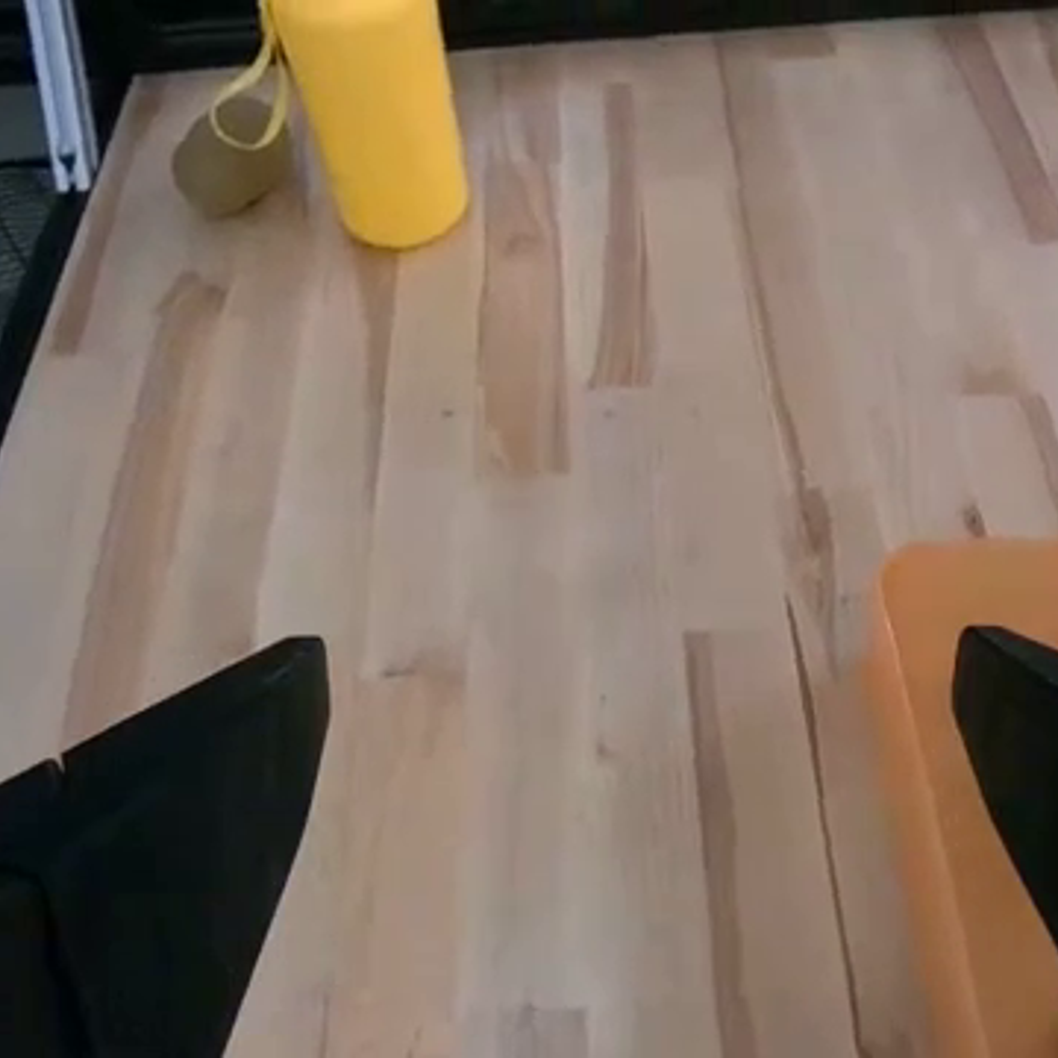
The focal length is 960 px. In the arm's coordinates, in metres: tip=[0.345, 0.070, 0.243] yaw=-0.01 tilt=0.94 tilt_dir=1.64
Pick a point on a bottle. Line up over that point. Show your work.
Bottle: pixel (368, 110)
Going straight down, the gripper lands at: (693, 983)
Gap right in the picture ≈ -0.125 m
Gap up in the picture ≈ 0.359 m
Picture right, in the arm's axes = (cos(yaw), sin(yaw)) = (cos(-0.01), sin(-0.01)) = (1.000, -0.010)
Picture up, in the arm's axes = (-sin(yaw), cos(yaw)) = (0.010, 1.000)
Move = gap right × picture right + gap up × picture up = -0.125 × (1.000, -0.010) + 0.359 × (0.010, 1.000) = (-0.121, 0.360) m
New position = tip + move = (0.345, 0.070) + (-0.121, 0.360) = (0.224, 0.430) m
Length of the move = √((-0.121)² + 0.360²) = 0.380 m
Lined up before moving (within 0.02 m)? 0.380 ≥ 0.02, so no
